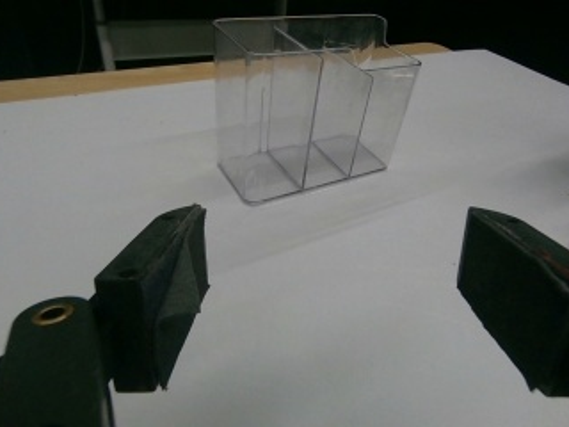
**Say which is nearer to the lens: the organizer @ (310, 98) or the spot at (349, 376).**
The spot at (349, 376).

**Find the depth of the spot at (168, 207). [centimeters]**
25.3 centimeters.

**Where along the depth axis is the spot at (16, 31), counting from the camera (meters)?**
1.253 meters.

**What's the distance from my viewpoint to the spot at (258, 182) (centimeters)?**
25.3 centimeters.

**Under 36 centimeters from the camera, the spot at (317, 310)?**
Yes.

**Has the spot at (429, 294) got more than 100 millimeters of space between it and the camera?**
Yes.

